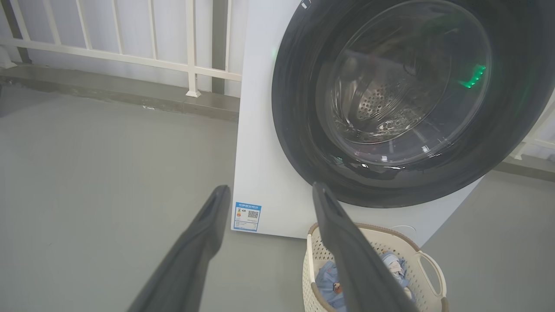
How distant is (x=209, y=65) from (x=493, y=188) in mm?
1629

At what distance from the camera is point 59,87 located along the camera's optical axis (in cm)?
103.3

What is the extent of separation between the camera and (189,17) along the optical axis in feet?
3.12

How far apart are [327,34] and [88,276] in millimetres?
666

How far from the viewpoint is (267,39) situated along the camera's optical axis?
0.34m

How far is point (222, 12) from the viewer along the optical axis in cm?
95.8

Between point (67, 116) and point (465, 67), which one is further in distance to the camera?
point (67, 116)

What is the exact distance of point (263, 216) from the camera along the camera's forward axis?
0.55 meters

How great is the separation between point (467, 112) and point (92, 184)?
0.99m

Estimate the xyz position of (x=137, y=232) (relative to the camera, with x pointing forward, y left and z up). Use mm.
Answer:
(550, 364, -207)

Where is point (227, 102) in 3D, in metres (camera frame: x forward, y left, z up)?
(1.114, 0.259, 0.260)

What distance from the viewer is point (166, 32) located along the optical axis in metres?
1.03

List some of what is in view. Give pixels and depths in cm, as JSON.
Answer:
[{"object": "basket", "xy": [416, 247], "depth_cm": 50.2}, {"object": "white railing", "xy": [130, 56], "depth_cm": 106.8}]

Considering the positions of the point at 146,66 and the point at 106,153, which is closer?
the point at 106,153

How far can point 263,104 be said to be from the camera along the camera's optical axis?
0.39 m

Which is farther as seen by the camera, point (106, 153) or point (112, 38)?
point (112, 38)

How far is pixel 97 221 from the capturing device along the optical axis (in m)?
0.55

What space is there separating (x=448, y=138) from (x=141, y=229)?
75.2 centimetres
